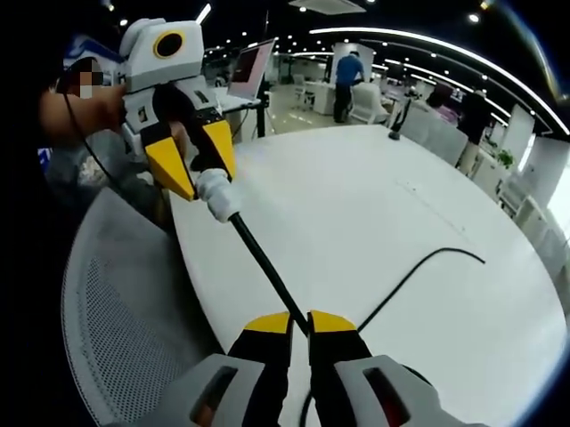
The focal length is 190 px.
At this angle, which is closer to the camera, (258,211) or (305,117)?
(258,211)

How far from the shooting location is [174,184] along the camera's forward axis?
104 millimetres

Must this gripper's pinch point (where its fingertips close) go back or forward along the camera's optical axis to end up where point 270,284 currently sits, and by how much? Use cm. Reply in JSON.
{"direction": "forward", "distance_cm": 14.1}

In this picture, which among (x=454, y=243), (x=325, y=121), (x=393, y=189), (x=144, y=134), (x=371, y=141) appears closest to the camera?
(x=144, y=134)

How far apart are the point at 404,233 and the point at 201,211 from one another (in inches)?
17.16

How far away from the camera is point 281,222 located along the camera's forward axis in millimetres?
357

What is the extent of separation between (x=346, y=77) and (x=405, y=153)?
270.3 centimetres

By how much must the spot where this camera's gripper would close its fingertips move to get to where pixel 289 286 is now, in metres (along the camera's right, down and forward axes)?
(-0.009, 0.036, 0.140)

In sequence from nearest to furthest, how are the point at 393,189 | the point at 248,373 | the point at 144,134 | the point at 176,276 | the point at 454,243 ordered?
the point at 248,373 < the point at 144,134 < the point at 176,276 < the point at 454,243 < the point at 393,189

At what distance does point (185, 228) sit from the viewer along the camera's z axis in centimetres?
32.9

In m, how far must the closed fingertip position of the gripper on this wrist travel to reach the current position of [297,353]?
0.13

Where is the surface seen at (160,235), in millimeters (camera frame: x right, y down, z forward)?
(-260, 29, 302)

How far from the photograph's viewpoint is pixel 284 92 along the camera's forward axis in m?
4.43

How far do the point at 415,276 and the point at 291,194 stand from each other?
31.1cm

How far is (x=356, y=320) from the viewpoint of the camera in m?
0.23

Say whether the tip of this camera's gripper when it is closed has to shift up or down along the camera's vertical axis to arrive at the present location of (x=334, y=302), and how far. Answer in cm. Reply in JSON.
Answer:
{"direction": "down", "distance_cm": 5.6}

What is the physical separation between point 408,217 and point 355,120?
8.309 feet

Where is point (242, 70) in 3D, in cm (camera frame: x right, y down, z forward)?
(-20.4, -60.4, 55.9)

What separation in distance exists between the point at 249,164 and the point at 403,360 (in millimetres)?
564

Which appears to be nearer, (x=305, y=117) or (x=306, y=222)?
(x=306, y=222)

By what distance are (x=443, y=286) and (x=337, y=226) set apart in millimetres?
255

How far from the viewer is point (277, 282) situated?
109 mm

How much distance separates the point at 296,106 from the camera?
396.4 cm

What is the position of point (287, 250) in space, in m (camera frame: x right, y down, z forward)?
(-0.010, 0.050, 0.313)

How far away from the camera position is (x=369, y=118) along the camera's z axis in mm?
2149

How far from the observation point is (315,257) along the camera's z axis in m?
0.31

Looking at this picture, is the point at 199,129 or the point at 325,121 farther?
the point at 325,121
